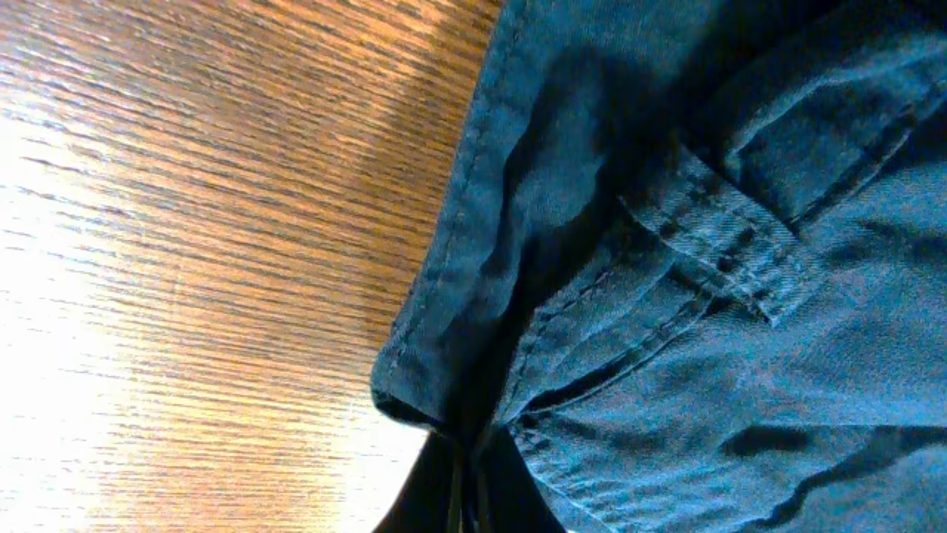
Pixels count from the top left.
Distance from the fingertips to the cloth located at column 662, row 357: 4.1 centimetres.
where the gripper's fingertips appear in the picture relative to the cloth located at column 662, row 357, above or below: Below.
